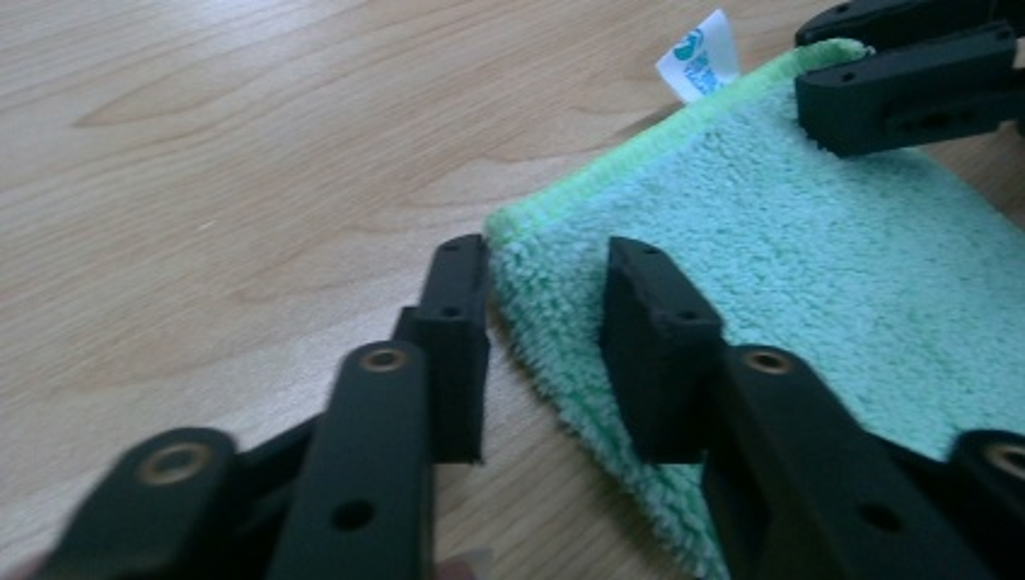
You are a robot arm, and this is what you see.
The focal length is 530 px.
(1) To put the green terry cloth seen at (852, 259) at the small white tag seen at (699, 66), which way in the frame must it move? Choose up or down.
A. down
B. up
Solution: B
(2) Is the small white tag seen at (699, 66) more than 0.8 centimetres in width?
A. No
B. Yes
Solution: B
